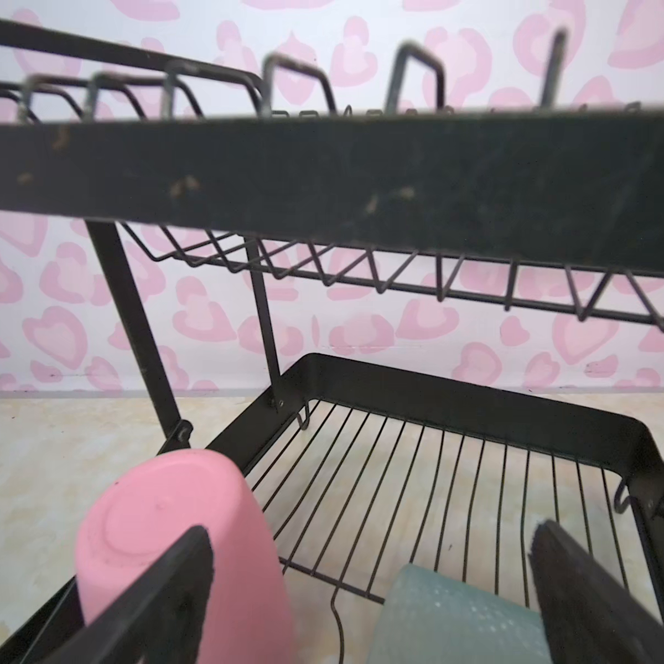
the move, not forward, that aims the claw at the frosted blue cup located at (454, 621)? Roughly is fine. 3 centimeters right, 6 centimeters down
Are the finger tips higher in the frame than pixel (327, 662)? yes
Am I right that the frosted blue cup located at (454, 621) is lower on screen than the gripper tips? yes
